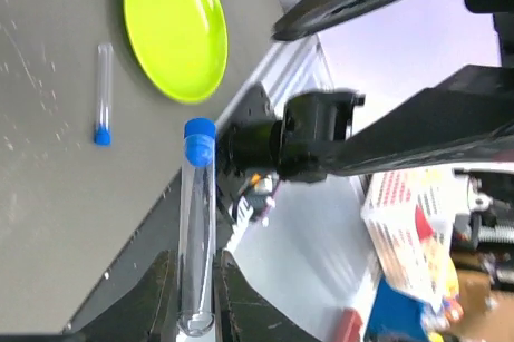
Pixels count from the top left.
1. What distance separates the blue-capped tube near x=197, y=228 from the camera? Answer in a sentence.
In camera coordinates, the blue-capped tube near x=197, y=228 has a depth of 15 centimeters.
